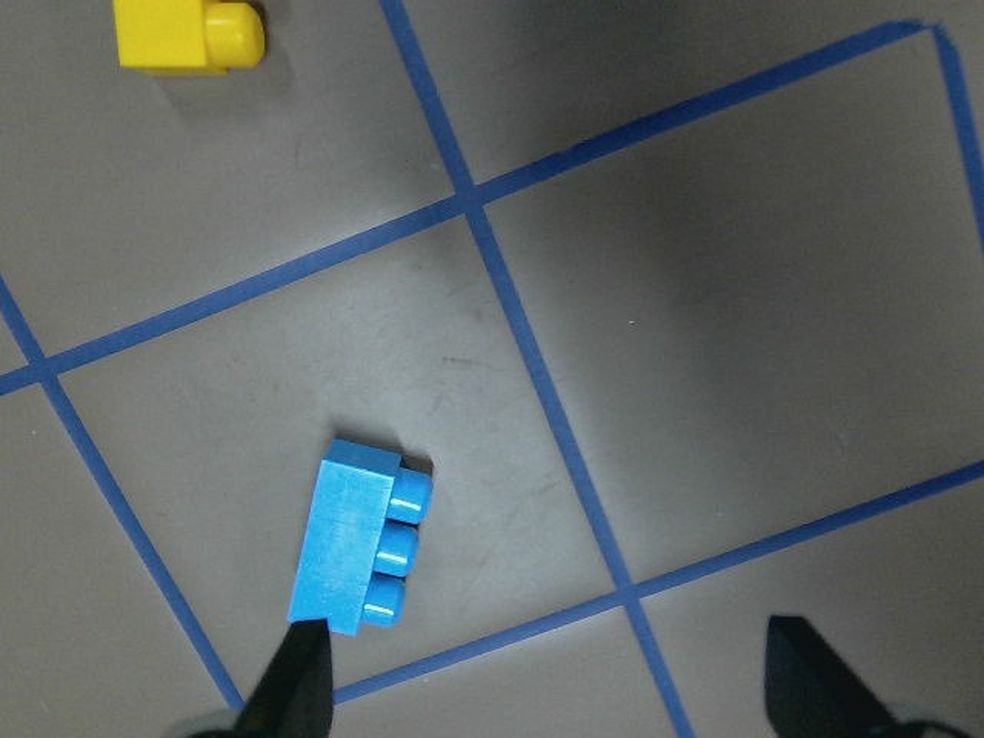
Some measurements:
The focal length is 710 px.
- If the items were listed from top to bottom as they appear in the image, would the blue block at (371, 503) come before the yellow block at (165, 37)?
- No.
- If you subtract the horizontal image position of the blue block at (371, 503) from that of the yellow block at (165, 37), measured from the left edge, is the result positive?
- No.
- Keeping the blue block at (371, 503) visible while masking the yellow block at (165, 37), from which side of the image should a card slide in: left or right?
- Left.
